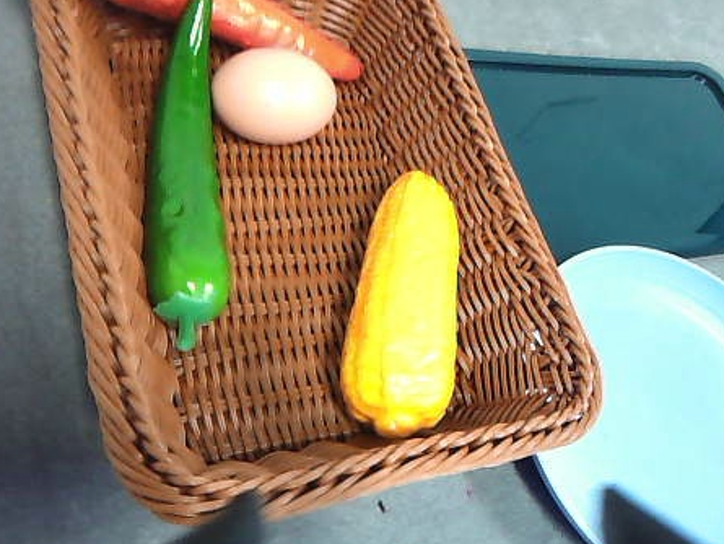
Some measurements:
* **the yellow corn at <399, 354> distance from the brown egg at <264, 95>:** 14.5cm
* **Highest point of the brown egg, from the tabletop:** 5.5cm
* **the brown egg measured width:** 5.8cm
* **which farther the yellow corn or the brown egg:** the brown egg
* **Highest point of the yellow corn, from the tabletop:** 5.7cm
